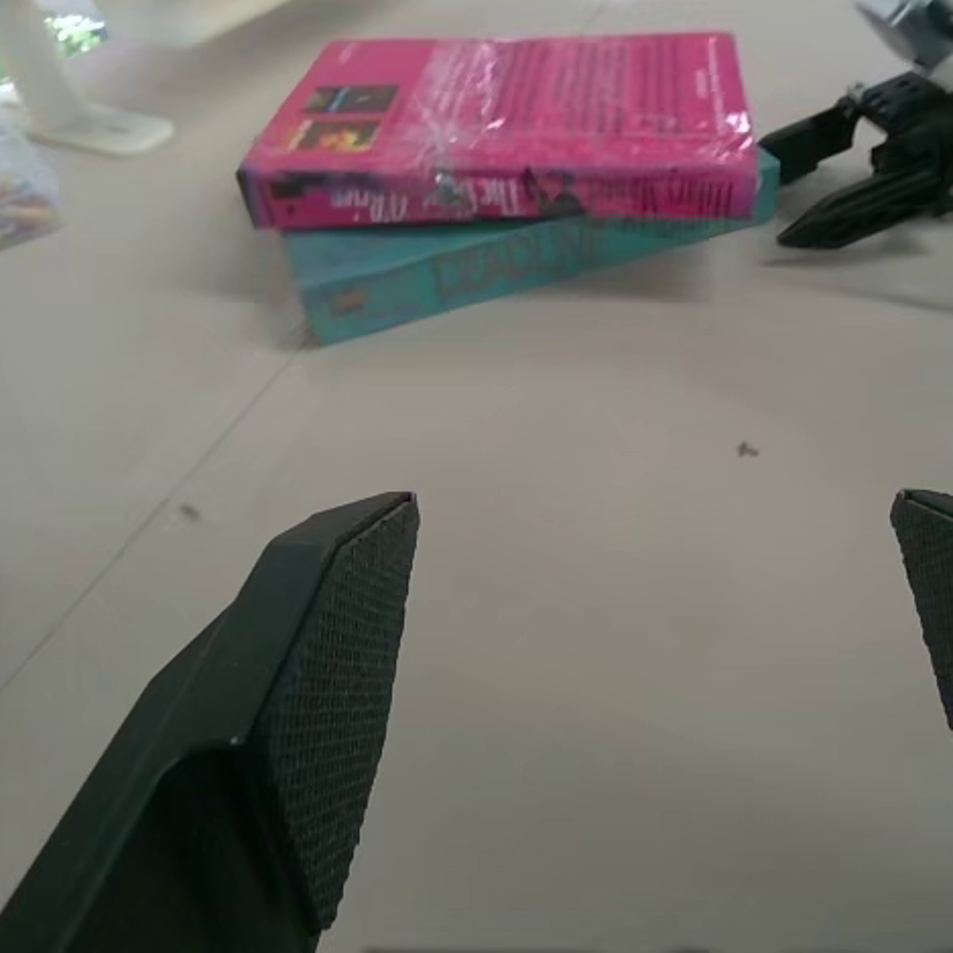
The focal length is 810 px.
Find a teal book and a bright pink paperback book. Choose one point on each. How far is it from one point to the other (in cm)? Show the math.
Teal book: pixel (368, 281), depth ~ 34.3 cm
Bright pink paperback book: pixel (401, 131), depth ~ 36.6 cm
Gap across the image ~ 7.6 cm
Depth gap = 36.6 - 34.3 = 2.3 cm
Straight-line distance = sqrt(gap across the image**2 + depth gap**2) = sqrt(7.6**2 + 2.3**2) = 7.9 cm
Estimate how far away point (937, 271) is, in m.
0.376
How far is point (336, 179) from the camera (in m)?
0.348
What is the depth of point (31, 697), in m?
0.246
